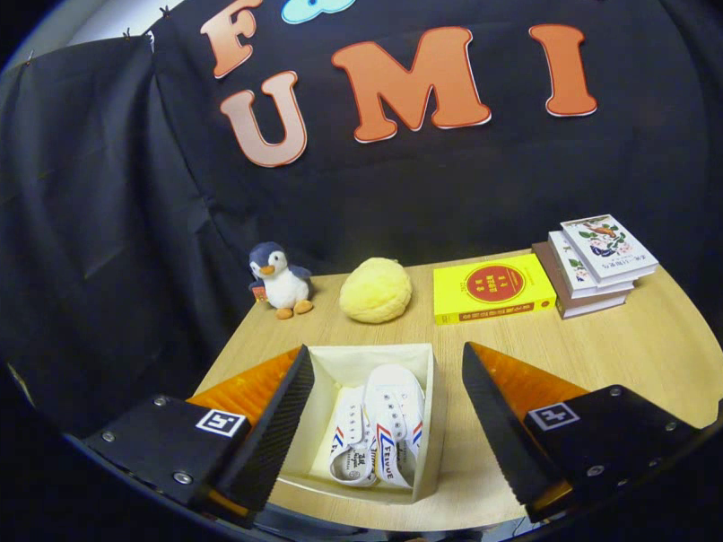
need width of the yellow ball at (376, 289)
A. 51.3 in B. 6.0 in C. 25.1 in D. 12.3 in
B.
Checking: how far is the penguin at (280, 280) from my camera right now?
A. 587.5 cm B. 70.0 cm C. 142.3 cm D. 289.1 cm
B.
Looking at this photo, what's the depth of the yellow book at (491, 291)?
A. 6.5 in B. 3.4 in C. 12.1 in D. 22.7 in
D.
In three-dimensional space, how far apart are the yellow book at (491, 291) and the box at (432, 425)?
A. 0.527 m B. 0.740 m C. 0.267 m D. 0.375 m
D.
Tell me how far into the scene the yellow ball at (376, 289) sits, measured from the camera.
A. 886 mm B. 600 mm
B.
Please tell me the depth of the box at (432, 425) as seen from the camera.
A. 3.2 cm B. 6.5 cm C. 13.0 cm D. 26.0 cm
D.
